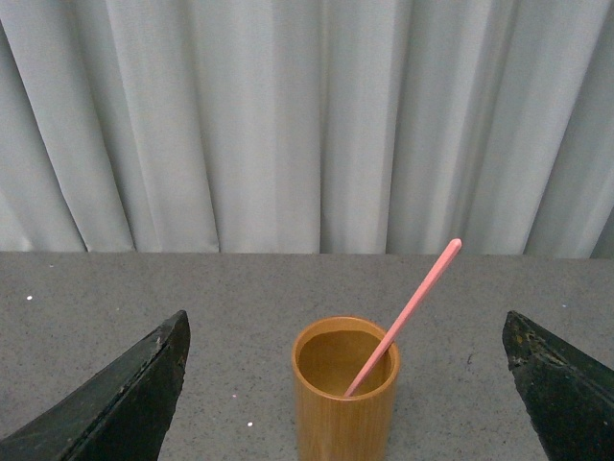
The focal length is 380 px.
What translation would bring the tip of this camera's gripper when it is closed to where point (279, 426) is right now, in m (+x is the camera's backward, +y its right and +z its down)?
(-0.275, -0.035, 0.167)

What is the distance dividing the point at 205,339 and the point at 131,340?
3.63 inches

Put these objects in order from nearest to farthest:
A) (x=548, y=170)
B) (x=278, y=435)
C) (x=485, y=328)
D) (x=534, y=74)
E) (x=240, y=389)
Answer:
(x=278, y=435)
(x=240, y=389)
(x=485, y=328)
(x=534, y=74)
(x=548, y=170)

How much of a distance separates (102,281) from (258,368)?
0.975 ft

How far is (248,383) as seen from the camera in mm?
419

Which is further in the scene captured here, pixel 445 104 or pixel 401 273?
pixel 401 273

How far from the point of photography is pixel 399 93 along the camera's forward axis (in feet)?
1.71

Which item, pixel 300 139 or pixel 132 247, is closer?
pixel 300 139

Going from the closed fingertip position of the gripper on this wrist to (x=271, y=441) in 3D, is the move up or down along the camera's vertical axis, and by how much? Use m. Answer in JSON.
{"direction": "down", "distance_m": 0.175}

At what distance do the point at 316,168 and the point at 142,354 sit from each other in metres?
0.52

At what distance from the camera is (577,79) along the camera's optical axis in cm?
50.6

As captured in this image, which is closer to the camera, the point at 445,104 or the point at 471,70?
the point at 471,70

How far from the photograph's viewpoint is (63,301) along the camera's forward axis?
533mm

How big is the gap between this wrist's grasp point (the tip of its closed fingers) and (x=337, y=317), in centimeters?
22.5

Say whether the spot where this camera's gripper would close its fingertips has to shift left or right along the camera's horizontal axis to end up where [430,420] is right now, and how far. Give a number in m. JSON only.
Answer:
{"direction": "right", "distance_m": 0.116}

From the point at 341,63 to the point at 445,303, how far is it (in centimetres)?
36.1

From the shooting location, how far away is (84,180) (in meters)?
0.56

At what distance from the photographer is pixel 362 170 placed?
577mm

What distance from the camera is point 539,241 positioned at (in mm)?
676

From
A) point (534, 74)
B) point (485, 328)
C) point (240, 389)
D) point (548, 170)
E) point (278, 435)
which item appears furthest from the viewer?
point (548, 170)

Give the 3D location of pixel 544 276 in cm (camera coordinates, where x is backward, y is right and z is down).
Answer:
(-58.7, 36.7, 6.3)

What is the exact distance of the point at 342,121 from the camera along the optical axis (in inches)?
21.89

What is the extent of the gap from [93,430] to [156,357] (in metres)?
0.02

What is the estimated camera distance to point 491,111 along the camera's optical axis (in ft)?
1.90

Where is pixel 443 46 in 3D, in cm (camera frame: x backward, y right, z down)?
(-51.1, 18.4, -25.4)

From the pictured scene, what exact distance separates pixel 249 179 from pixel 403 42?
284mm

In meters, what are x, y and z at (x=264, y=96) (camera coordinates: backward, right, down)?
(-0.515, -0.058, -0.187)
